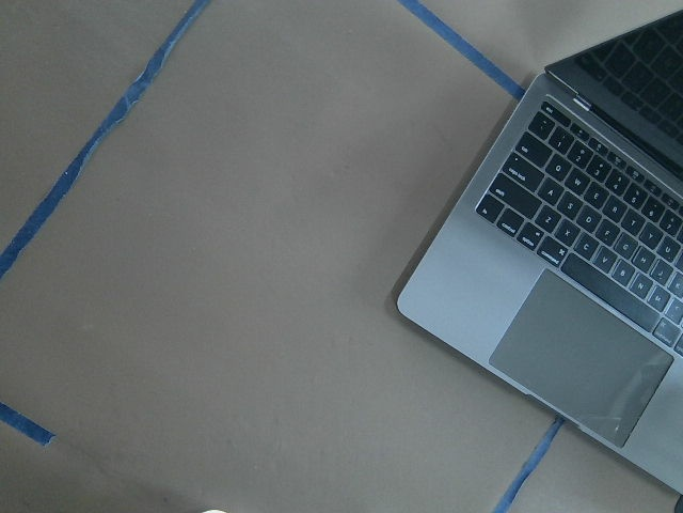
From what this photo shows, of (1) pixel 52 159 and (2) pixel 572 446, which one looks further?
(2) pixel 572 446

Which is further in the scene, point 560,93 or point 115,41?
point 560,93

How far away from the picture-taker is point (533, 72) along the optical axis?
381 mm

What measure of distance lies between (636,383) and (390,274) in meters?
0.221

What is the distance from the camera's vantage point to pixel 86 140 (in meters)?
0.332

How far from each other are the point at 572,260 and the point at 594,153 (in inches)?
3.34

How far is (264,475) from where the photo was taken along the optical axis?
355 mm

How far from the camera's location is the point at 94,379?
0.335 meters

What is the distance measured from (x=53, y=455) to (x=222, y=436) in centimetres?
11.1

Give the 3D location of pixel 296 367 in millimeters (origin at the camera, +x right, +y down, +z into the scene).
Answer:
(-33, 77, 357)

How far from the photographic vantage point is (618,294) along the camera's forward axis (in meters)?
0.392

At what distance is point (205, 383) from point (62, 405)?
0.094 m

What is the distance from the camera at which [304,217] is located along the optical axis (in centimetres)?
35.5

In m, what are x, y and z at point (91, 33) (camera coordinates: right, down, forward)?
(-0.168, -0.151, 0.331)

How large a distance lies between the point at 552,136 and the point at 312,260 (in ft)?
0.677

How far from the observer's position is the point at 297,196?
1.162 feet

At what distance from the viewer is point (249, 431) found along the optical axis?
35.3 cm

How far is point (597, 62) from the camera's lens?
13.17 inches

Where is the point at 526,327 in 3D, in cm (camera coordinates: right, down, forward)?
(14.2, 5.2, 38.1)

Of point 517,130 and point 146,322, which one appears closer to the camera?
point 146,322

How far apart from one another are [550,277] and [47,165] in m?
0.368
